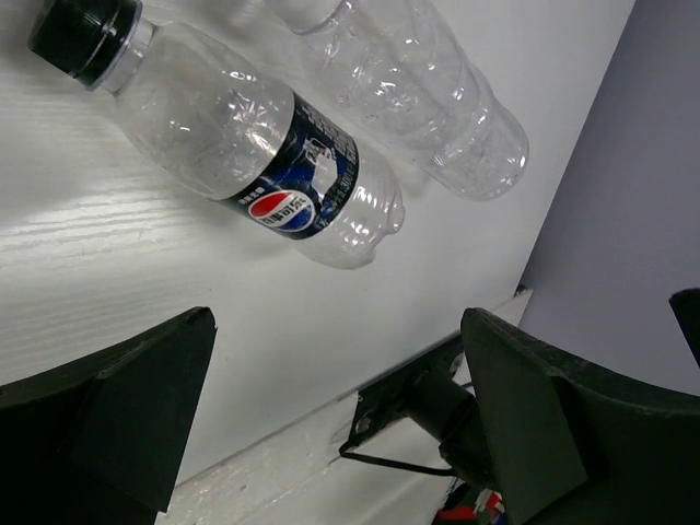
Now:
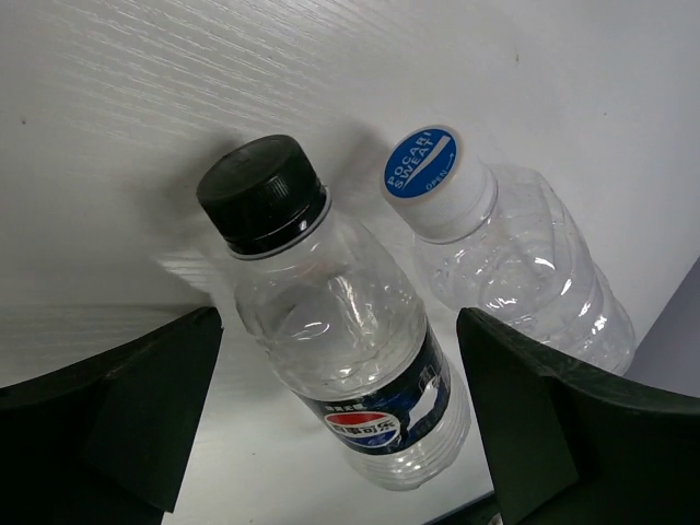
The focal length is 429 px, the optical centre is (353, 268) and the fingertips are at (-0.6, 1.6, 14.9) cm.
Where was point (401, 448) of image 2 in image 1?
[327, 223]
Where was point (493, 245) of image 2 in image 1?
[366, 40]
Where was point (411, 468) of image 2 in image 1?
[351, 243]
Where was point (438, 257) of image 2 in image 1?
[317, 51]
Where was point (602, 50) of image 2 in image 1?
out of view
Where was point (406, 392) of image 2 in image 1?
[296, 165]
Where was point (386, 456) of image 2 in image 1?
[322, 234]
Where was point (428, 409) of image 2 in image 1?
[332, 180]
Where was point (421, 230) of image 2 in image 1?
[287, 20]
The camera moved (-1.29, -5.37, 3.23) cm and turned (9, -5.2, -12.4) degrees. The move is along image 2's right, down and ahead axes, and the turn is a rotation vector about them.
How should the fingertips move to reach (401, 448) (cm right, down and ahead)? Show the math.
Same point in image 1: (327, 223)
Lens distortion: small
With the camera's turn undone = (327, 223) rotated by (-9, 5.2, 12.4) degrees = (369, 290)
Shift in y = 290 − 448 = -158 px
Pixels from centre = 290 − 268 = 22 px
Depth = (focal length × move down − pixels from centre × move ahead) ÷ shift = (429 × (-5.37) − 22 × 3.23) ÷ (-158) = (-2303.73 − 71.06) ÷ (-158) = -2374.79 ÷ (-158) = 15.0 cm
Right of the camera = (x − centre x) × depth ÷ focal length = (401 − 353) × 15.0 ÷ 429 = 1.7 cm
Down from the camera = (y − centre y) × depth ÷ focal length = (448 − 268) × 15.0 ÷ 429 = 6.3 cm
Offset = (right, down, depth) − fingertips = (1.7, 6.3, 15.0) − (-0.6, 1.6, 14.9) = (2.3, 4.7, 0.1) cm
Is that point where the fingertips would close? no
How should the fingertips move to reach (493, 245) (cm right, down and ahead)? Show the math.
Same point in image 1: (366, 40)
Lens distortion: small
With the camera's turn undone = (366, 40) rotated by (-9, 5.2, 12.4) degrees = (442, 129)
Shift in y = 129 − 245 = -116 px
Pixels from centre = 129 − 268 = -139 px
Depth = (focal length × move down − pixels from centre × move ahead) ÷ shift = (429 × (-5.37) − (-139) × 3.23) ÷ (-116) = (-2303.73 − (-448.97)) ÷ (-116) = -1854.76 ÷ (-116) = 16.0 cm
Right of the camera = (x − centre x) × depth ÷ focal length = (493 − 353) × 16.0 ÷ 429 = 5.2 cm
Down from the camera = (y − centre y) × depth ÷ focal length = (245 − 268) × 16.0 ÷ 429 = -0.9 cm
Offset = (right, down, depth) − fingertips = (5.2, -0.9, 16.0) − (-0.6, 1.6, 14.9) = (5.8, -2.5, 1.1) cm
Is that point where the fingertips would close? no
